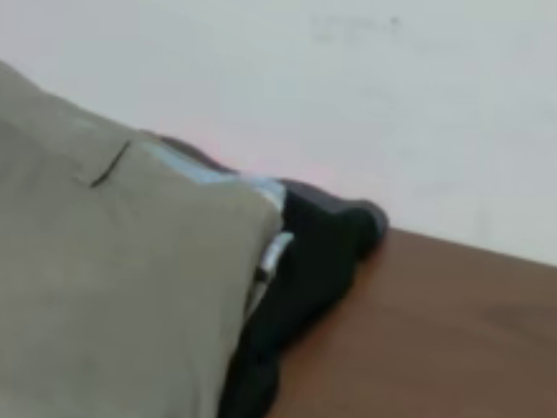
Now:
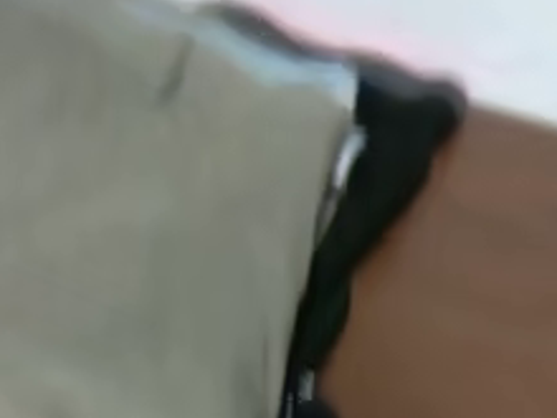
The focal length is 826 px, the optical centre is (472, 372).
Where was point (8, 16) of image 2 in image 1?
out of view
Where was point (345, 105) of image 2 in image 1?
[274, 204]
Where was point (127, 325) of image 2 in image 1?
[52, 369]
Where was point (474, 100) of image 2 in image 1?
[394, 227]
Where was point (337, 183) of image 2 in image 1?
[267, 268]
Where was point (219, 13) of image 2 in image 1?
[152, 144]
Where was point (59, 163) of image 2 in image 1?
out of view
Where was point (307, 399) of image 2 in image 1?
out of view
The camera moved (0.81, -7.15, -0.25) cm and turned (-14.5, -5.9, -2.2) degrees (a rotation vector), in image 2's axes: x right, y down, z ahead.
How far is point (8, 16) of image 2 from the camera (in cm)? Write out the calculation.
Same point in image 1: out of view, so can't triangulate
Depth ≈ 38.9 cm
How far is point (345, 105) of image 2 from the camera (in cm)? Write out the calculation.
Same point in image 1: (274, 204)
Lens distortion: small
Corrected for the turn = (274, 204) rotated by (14.5, 5.9, 2.2) degrees = (360, -32)
Parallax in y = -32 - 105 = -137 px
Pixels from centre = -32 - 372 = -404 px
Depth = (focal length · move down - pixels from centre · move ahead) / parallax = (826 · (-7.15) - (-404) · (-0.25)) / (-137) = (-5905.9 - 101) / (-137) = -6006.9 / (-137) = 43.8 cm
